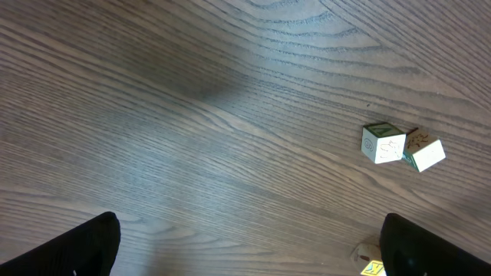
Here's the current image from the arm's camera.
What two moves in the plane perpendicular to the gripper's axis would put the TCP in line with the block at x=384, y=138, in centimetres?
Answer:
right: 14 centimeters and down: 4 centimeters
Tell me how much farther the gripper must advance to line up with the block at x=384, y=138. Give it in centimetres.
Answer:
15 centimeters
